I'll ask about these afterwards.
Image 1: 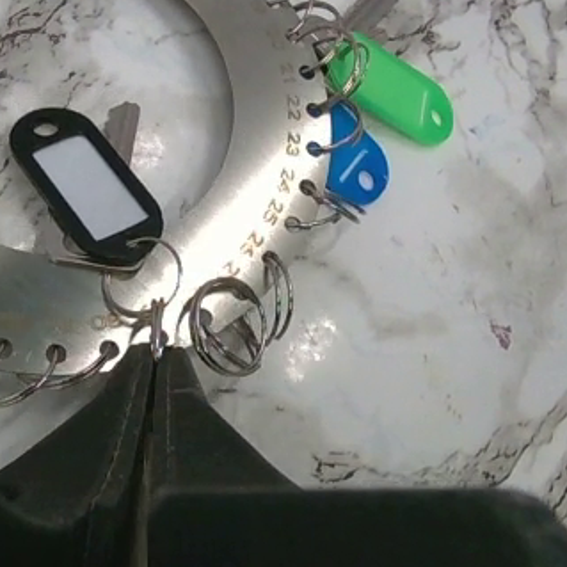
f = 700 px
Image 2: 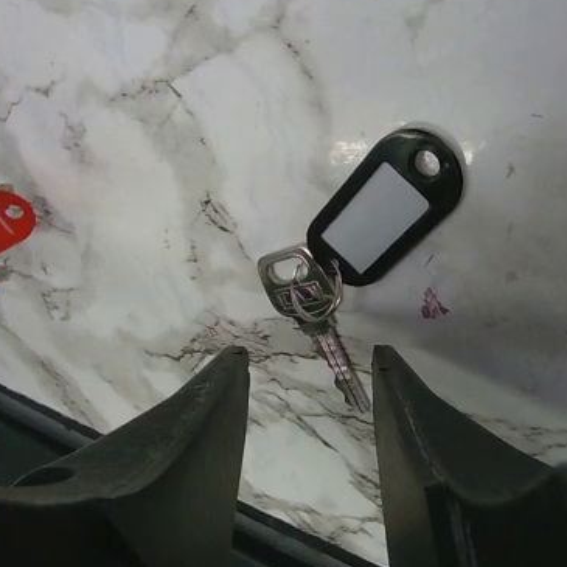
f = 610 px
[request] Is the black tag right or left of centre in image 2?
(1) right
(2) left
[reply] (1) right
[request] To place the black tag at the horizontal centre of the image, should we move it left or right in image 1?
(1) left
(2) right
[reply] (2) right
